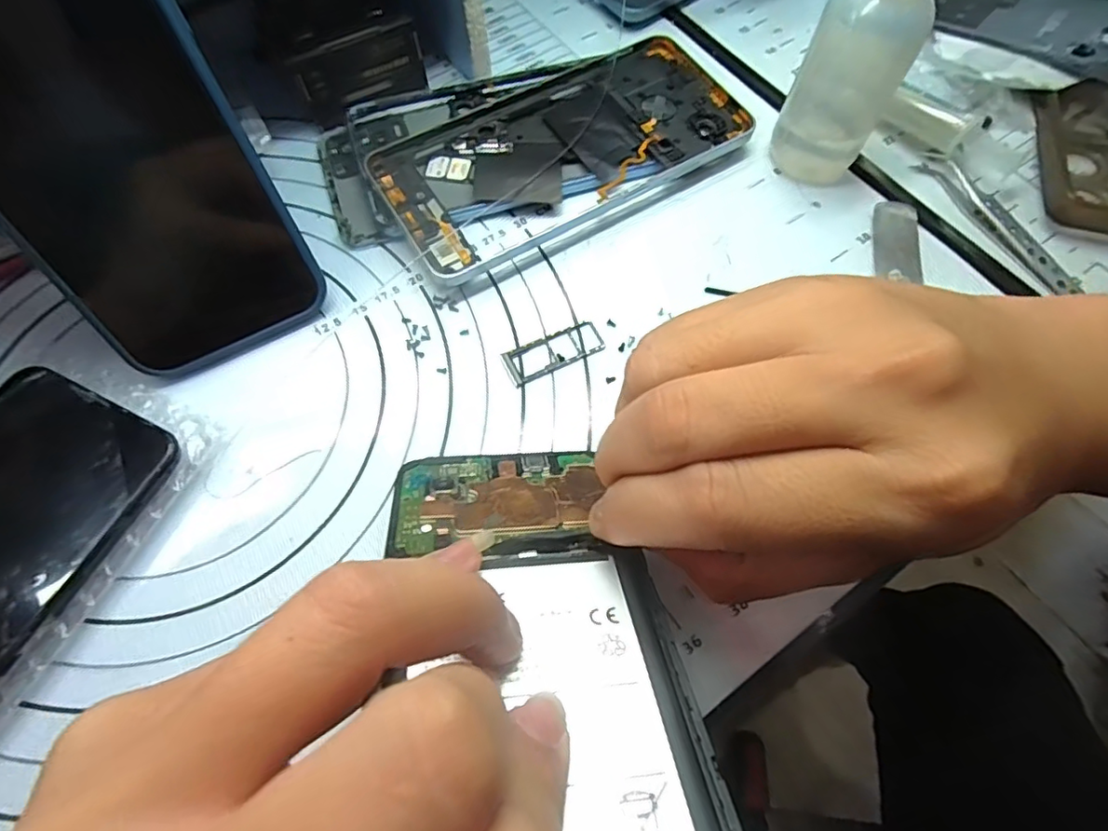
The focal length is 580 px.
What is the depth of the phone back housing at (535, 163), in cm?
26.0
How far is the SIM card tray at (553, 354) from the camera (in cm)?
22.3
